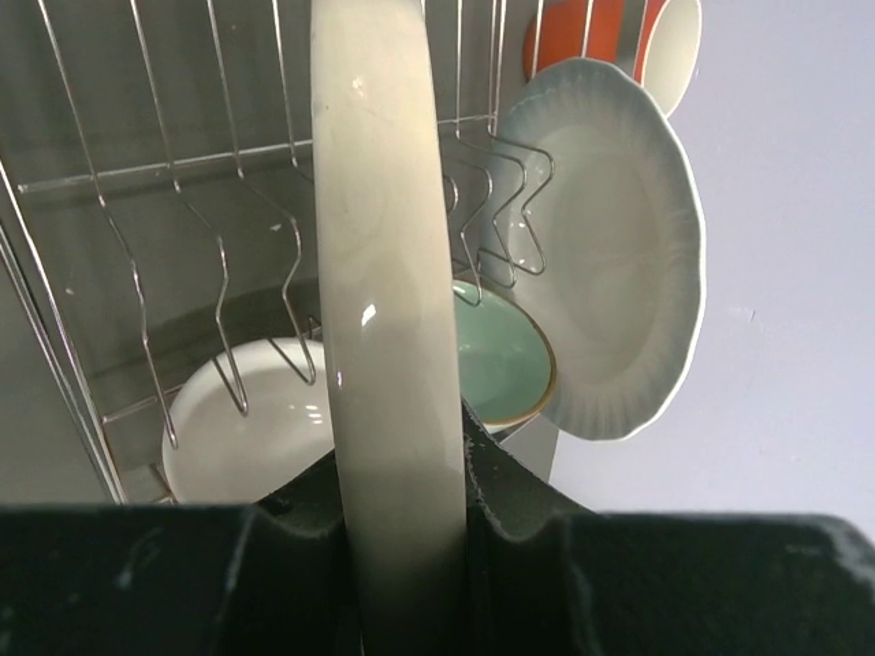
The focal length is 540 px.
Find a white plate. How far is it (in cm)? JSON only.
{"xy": [615, 301], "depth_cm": 30.1}
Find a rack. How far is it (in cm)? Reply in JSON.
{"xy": [29, 272], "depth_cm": 22.6}
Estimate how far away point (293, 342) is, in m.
0.290
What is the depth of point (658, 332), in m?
0.251
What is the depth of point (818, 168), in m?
0.446
